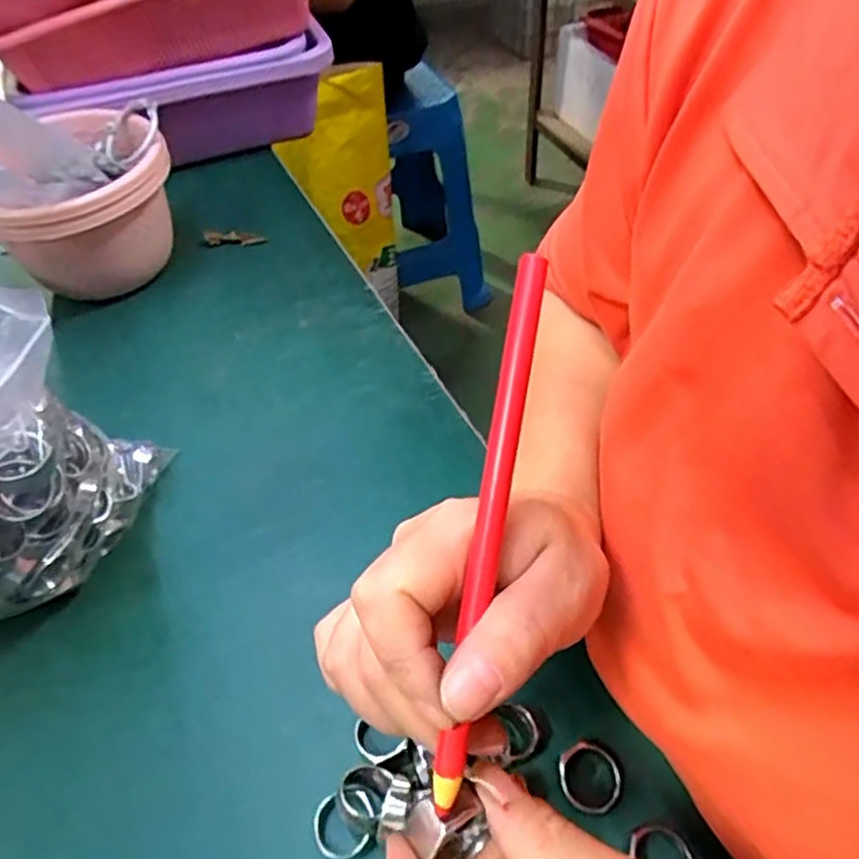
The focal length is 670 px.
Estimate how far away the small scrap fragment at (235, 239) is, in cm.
54.9
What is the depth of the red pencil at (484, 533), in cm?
19.7
